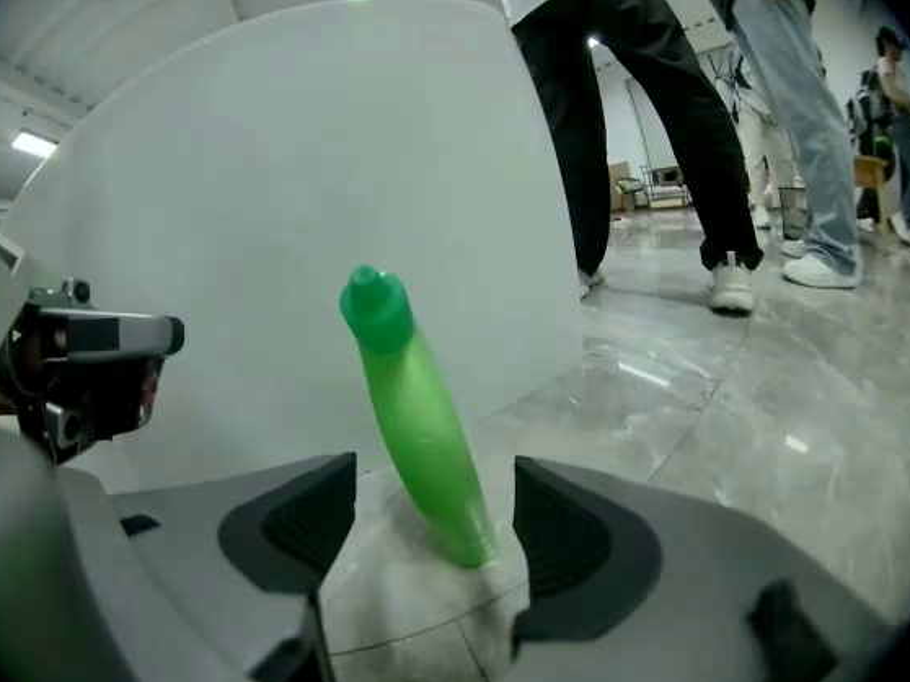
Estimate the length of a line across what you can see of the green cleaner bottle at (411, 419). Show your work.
Real size ≈ 3.9 cm
Endpoints: (381, 429), (454, 405)
Size in pixels = √((454 - 381)² + (429 - 405)²) = 77 px
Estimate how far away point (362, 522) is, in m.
0.232
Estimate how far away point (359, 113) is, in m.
0.180
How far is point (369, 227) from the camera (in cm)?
21.7
